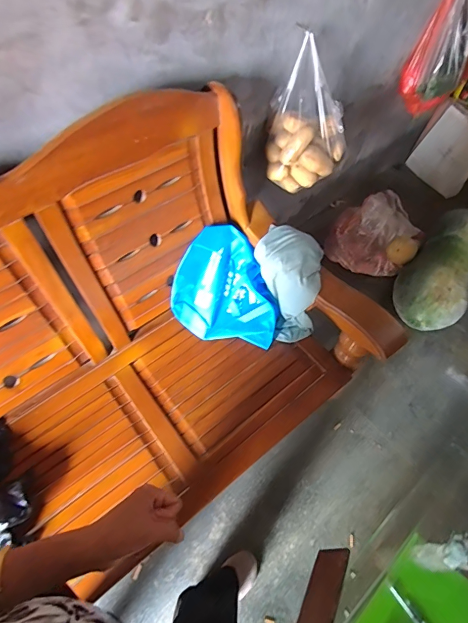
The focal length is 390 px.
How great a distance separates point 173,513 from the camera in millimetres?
463

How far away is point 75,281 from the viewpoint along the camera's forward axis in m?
1.048

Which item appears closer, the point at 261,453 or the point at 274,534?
the point at 261,453

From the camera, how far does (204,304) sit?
4.088 ft

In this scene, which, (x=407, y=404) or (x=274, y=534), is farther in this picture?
(x=407, y=404)

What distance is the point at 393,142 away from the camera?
6.902 ft

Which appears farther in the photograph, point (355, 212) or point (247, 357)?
point (355, 212)

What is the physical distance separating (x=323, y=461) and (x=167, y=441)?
590mm

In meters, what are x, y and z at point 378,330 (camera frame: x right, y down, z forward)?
(0.371, 0.050, 1.006)

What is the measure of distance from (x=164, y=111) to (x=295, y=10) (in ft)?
1.634

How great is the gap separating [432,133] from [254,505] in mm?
1975

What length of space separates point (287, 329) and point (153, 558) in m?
0.836

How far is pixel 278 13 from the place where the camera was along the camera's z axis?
1.033 m

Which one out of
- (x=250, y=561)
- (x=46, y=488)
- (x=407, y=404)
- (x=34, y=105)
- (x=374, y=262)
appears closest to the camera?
(x=34, y=105)

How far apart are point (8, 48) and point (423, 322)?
4.761ft

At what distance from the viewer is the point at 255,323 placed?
1227 mm

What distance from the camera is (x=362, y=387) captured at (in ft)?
4.974

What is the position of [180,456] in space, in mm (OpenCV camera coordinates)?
(-145, 390, 1058)

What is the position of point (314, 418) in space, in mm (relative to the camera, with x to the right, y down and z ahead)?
(293, 392, 1433)

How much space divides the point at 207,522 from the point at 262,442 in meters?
0.406

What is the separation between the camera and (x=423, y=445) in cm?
140.0

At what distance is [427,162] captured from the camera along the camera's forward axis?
2.049 metres

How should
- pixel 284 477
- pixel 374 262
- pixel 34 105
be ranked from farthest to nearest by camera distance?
1. pixel 374 262
2. pixel 284 477
3. pixel 34 105
